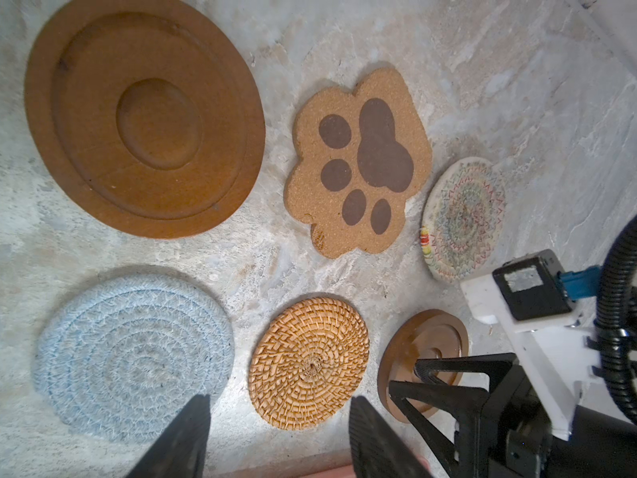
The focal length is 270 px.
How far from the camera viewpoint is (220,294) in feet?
0.557

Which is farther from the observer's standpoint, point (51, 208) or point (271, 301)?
point (271, 301)

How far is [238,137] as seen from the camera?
0.151m

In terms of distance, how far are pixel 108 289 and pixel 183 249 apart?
4.4 cm

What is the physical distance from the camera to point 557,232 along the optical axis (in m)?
0.371

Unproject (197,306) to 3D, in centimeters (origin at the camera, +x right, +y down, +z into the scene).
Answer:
(-7.6, 4.0, 15.7)

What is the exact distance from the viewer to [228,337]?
170 millimetres

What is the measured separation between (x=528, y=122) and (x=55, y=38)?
369 millimetres

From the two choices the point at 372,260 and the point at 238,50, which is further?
the point at 372,260

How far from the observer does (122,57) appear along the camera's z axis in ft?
0.389

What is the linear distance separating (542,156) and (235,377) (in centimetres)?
36.5

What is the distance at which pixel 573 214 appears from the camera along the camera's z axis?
0.382m

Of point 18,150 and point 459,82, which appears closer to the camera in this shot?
point 18,150

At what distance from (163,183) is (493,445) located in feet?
0.808

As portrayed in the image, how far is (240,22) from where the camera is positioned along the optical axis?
15.1 cm

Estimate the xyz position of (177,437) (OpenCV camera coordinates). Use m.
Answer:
(-0.037, 0.049, 0.063)

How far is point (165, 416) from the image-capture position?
0.517ft

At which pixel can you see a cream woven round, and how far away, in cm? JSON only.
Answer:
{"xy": [463, 218], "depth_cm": 26.8}
